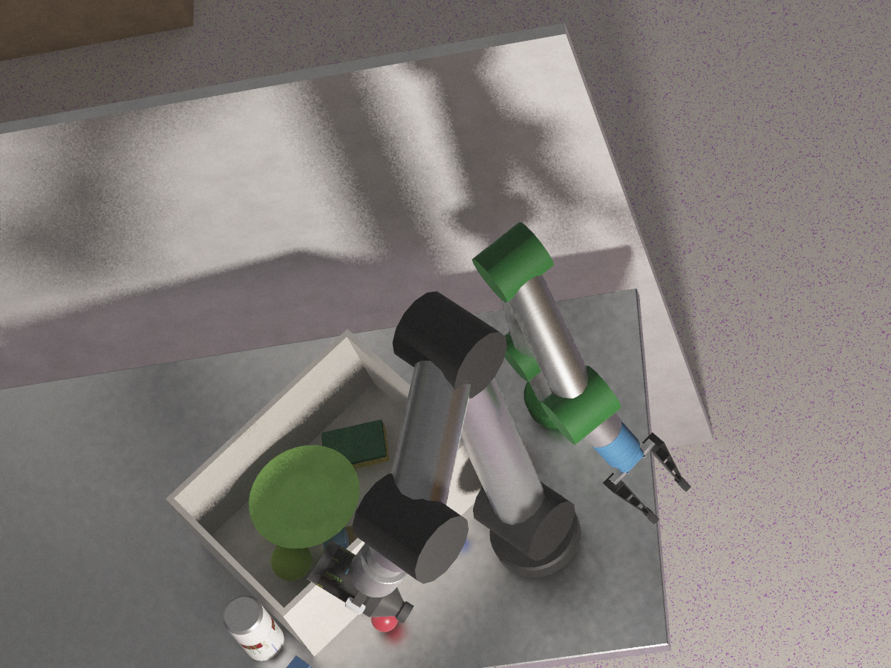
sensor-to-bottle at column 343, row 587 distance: 3.96 meters
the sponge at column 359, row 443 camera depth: 4.48 meters
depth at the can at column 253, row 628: 4.27 meters
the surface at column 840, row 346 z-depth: 5.30 meters
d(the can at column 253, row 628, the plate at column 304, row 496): 0.25 meters
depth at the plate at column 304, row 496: 4.40 meters
